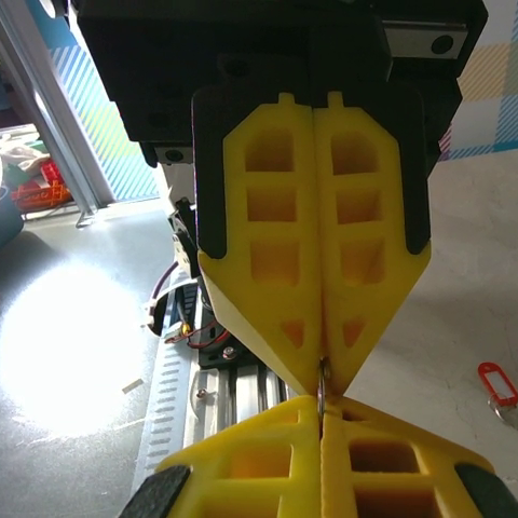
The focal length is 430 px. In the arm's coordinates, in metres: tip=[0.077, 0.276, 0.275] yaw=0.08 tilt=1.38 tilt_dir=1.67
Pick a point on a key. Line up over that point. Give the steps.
Key: pixel (499, 385)
Spot straight below the gripper: (320, 420)
Error right in the picture ~ 0.144 m
Error up in the picture ~ 0.183 m
Picture right, in the arm's axes = (cos(yaw), sin(yaw)) = (cos(0.08), sin(0.08)) = (0.997, 0.080)
Picture up, in the arm's axes = (-sin(yaw), cos(yaw)) = (-0.080, 0.997)
Move = error right * picture right + error up * picture up = 0.144 * (0.997, 0.080) + 0.183 * (-0.080, 0.997) = (0.129, 0.194) m
Goal = tip + move = (0.077, 0.276) + (0.129, 0.194) = (0.206, 0.470) m
Distance to move = sqrt(0.129**2 + 0.194**2) = 0.233 m
Lined up already (within 0.02 m)? 0.233 >= 0.02, so no
